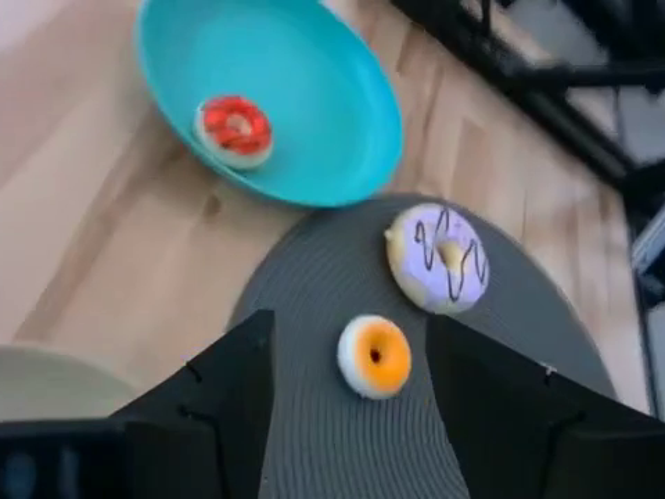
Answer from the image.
Prompt: which one is more distant the point at [293, 390] or the point at [387, 153]
Response: The point at [387, 153] is further.

Prompt: which one is more distant the point at [265, 101] or the point at [76, 36]
Response: The point at [265, 101] is further.

Prompt: which one is more distant the point at [187, 75] or the point at [202, 338]
Response: The point at [187, 75] is further.

